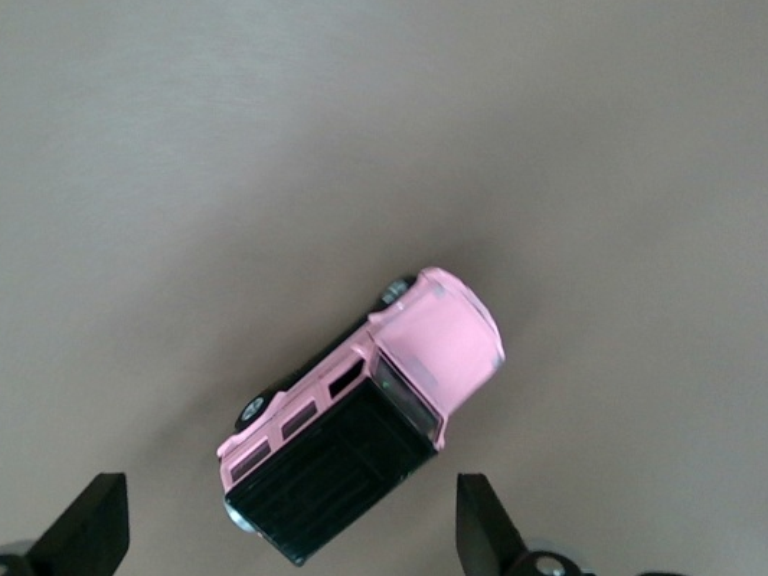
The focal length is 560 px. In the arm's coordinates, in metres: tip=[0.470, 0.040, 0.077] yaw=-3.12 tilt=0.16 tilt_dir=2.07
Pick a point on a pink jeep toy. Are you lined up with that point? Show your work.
Pink jeep toy: pixel (360, 419)
Going straight down, the gripper lands at: (291, 394)
Gap right in the image ≈ 0.025 m
Gap up in the image ≈ -0.001 m
Image right, in the arm's axes = (cos(yaw), sin(yaw)) = (cos(-3.12), sin(-3.12)) = (-1.000, -0.022)
Image up, in the arm's axes = (-sin(yaw), cos(yaw)) = (0.022, -1.000)
Move = gap right × image right + gap up × image up = 0.025 × (-1.000, -0.022) + (-0.001) × (0.022, -1.000) = (-0.025, 0.000) m
New position = tip + move = (0.470, 0.040) + (-0.025, 0.000) = (0.445, 0.040) m
Distance to move = √((-0.025)² + 0.000²) = 0.025 m
Lined up (within 0.02 m)? 0.025 ≥ 0.02, so no
